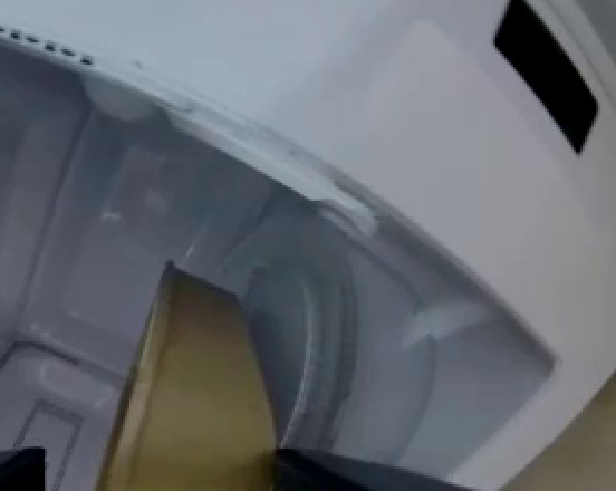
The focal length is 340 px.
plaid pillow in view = no
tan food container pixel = (184,425)
